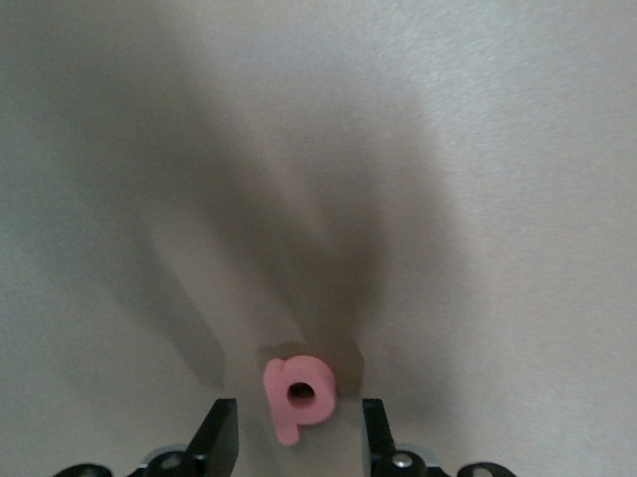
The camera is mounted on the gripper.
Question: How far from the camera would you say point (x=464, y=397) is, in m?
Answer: Looks like 0.160 m.

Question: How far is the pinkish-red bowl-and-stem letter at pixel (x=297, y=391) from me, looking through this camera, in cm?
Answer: Roughly 16.4 cm from the viewpoint.

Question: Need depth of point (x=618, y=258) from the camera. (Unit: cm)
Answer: About 14.1 cm.

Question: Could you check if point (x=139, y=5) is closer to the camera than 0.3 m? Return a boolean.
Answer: true

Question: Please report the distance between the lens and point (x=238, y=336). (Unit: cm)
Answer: Point (x=238, y=336) sits about 16.1 cm away.

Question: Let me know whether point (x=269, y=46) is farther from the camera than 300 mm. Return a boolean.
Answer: false

